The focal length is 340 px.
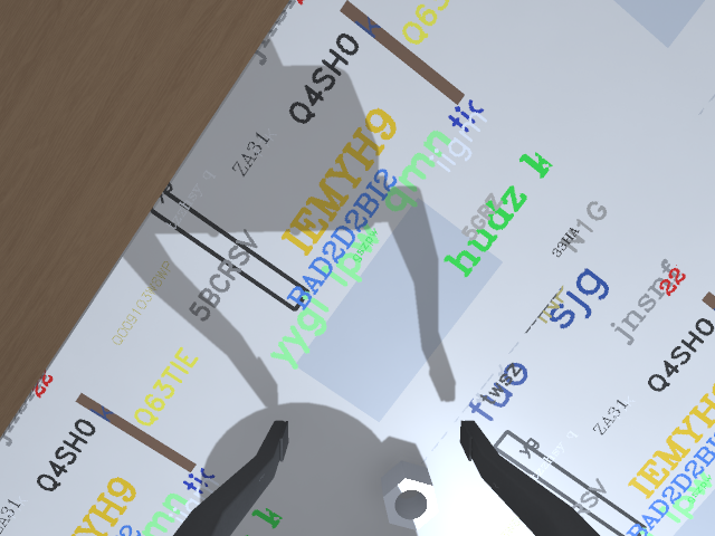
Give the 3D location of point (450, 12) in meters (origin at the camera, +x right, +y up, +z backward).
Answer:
(0.043, 0.118, -0.159)

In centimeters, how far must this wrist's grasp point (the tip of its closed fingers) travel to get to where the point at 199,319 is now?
10.3

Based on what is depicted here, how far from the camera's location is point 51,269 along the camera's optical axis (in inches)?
37.60

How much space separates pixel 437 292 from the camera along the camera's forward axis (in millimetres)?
174

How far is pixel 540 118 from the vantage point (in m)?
0.166

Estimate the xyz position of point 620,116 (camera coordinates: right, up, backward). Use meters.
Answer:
(0.127, 0.073, -0.167)

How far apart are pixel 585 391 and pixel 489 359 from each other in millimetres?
56

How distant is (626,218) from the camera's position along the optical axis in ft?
0.566

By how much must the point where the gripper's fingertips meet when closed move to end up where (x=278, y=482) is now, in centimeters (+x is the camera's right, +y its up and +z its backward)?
(-5.1, -3.5, -1.5)

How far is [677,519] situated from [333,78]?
0.988 ft

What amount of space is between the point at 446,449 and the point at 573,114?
182 mm

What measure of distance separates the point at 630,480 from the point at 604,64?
8.60 inches

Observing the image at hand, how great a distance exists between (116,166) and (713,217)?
114.7cm

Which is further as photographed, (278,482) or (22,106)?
(22,106)

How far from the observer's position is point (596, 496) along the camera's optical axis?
0.625ft

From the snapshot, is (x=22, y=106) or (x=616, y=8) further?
(x=22, y=106)

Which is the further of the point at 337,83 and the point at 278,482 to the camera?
the point at 278,482

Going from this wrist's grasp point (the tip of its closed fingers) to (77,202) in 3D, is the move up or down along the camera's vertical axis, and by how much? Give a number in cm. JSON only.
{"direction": "up", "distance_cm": 25.8}

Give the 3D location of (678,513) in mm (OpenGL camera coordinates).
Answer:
(180, -138, -193)

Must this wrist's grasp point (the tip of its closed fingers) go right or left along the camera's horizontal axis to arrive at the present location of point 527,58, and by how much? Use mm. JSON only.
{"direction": "right", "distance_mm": 72}

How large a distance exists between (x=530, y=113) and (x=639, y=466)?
0.651 ft

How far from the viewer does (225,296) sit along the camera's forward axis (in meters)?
0.172

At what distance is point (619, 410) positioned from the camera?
0.606 feet

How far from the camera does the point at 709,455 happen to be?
18.9 centimetres

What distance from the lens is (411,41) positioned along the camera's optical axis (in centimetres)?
16.0
